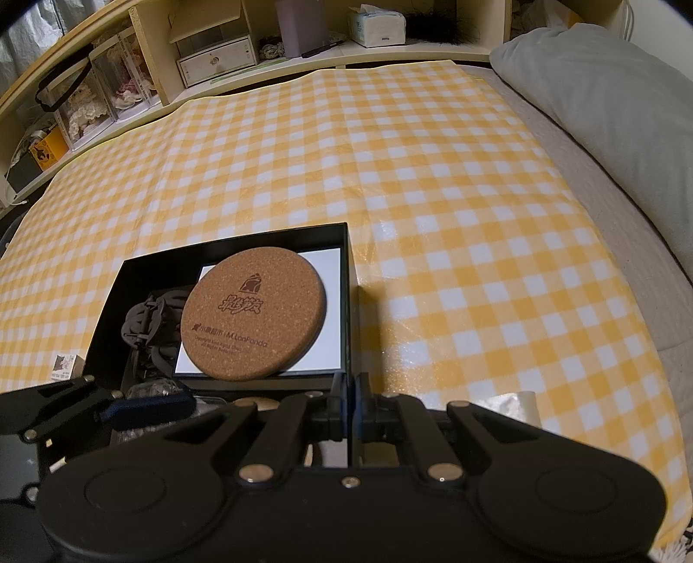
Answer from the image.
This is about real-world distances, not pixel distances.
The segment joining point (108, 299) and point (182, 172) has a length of 9.8 in.
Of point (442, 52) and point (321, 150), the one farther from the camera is point (442, 52).
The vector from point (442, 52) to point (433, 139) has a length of 12.5 in.
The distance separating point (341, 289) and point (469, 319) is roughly 4.0 in.
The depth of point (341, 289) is 7.7 in.
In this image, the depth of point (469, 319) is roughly 9.0 in.
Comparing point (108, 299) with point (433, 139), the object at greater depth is point (433, 139).
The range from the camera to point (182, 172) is 14.7 in.
